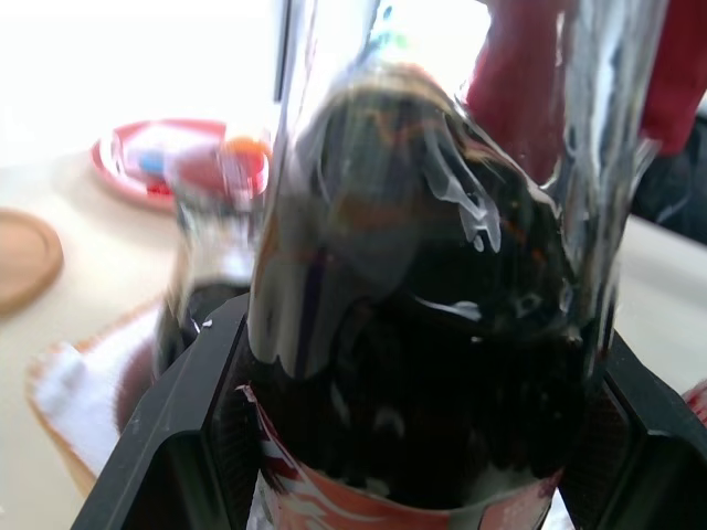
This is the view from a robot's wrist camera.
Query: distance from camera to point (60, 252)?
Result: 34.0 cm.
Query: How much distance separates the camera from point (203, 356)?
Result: 6.8 cm.
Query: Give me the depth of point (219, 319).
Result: 7.5 cm.
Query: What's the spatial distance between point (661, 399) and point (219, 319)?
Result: 6.9 cm.
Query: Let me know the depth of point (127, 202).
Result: 42.3 cm.
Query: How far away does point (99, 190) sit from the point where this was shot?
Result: 42.9 cm.
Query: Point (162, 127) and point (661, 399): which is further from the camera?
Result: Point (162, 127).
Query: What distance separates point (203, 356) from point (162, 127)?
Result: 49.8 cm.
